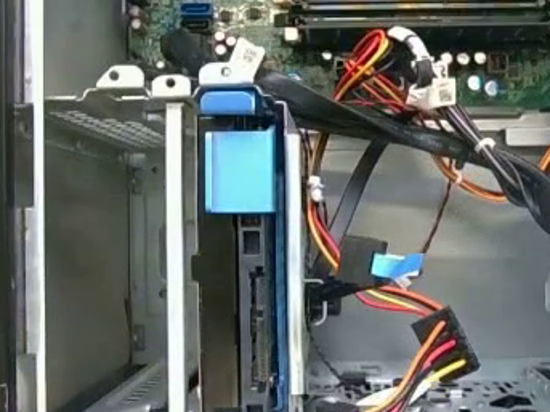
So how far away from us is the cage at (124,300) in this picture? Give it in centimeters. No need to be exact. About 35 cm.
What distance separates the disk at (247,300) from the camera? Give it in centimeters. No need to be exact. About 21 cm.
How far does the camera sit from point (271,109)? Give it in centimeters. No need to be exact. About 21 cm.
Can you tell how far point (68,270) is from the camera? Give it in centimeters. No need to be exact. About 27 cm.
